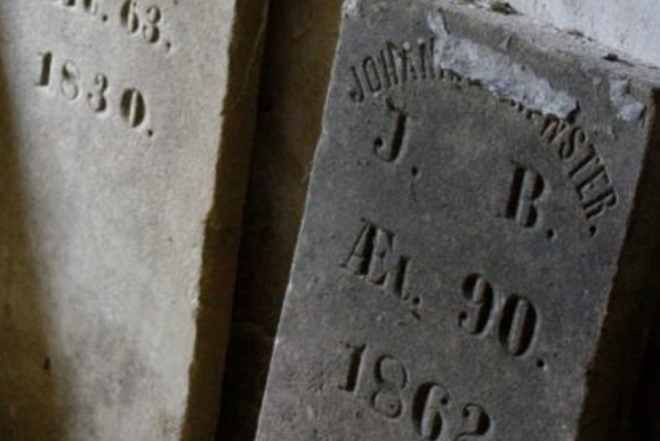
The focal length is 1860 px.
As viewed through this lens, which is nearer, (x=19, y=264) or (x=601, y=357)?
(x=601, y=357)

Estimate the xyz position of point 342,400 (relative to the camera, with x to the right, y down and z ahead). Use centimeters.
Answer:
(2, 26, 268)

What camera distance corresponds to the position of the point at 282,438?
277 centimetres

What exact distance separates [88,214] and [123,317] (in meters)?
0.19

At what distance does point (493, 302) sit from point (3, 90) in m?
1.15

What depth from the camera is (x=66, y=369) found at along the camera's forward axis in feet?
10.5

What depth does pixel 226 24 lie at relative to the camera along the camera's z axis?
2.86 m

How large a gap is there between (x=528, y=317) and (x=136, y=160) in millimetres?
837

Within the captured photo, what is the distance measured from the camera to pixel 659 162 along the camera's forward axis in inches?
93.0

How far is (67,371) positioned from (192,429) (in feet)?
1.01

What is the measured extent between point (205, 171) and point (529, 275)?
666mm

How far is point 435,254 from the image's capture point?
2.56 meters

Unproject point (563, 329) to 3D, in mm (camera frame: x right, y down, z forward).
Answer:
(296, 140, 2425)

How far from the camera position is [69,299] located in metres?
3.19

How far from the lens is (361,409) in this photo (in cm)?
265

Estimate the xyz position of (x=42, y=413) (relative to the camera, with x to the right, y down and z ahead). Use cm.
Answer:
(-51, 34, 325)

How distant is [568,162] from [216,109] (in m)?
0.69

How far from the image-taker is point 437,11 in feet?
8.40

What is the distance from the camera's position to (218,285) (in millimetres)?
2975

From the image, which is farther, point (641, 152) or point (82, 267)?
point (82, 267)

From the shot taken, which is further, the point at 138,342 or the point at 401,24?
the point at 138,342
